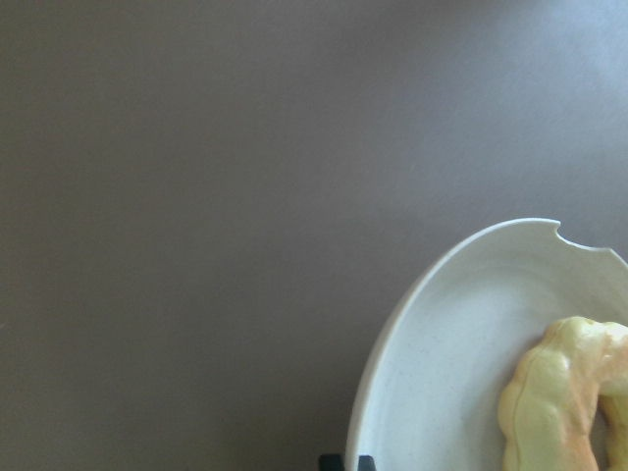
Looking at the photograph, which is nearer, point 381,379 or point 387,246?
point 381,379

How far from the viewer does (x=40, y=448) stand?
168mm

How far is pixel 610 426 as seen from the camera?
0.200 meters

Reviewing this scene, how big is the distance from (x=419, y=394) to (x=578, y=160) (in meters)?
0.283

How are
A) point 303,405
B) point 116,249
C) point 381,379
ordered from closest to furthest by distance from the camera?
point 381,379, point 116,249, point 303,405

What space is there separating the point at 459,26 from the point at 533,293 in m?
0.211

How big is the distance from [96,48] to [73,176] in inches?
2.31

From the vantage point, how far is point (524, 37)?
355mm

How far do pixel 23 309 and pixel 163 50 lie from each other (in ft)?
0.420

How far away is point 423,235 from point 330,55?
0.118 m

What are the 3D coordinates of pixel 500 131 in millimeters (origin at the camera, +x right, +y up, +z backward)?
(132, 75, -324)

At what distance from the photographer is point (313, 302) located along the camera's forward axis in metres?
0.231

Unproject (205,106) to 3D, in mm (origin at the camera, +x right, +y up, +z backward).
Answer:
(-52, 63, -219)

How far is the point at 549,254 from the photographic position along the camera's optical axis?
0.203 meters

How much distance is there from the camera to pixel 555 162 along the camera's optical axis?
0.350 metres

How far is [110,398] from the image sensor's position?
0.594ft

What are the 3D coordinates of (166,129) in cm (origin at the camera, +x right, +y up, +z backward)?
(-6.8, 5.0, -20.8)

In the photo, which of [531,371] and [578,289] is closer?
[531,371]

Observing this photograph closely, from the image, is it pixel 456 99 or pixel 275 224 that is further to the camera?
pixel 456 99

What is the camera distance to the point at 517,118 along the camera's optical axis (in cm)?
33.5

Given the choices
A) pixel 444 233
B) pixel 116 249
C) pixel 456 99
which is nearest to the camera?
pixel 116 249

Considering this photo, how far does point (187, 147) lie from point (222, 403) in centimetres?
11.7

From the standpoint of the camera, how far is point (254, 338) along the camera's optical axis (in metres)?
0.214
